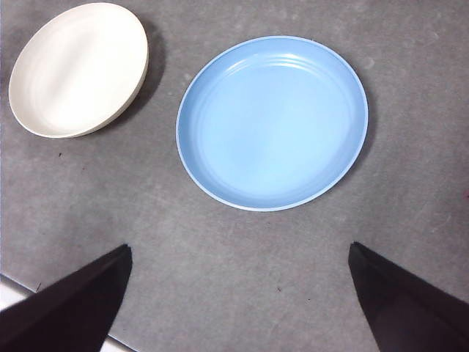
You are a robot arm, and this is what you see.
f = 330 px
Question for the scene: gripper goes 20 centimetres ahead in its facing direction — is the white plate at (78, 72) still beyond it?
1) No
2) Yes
2)
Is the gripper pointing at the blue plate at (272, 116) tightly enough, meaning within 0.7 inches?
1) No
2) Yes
1)
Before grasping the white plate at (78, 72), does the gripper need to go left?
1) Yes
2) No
1)
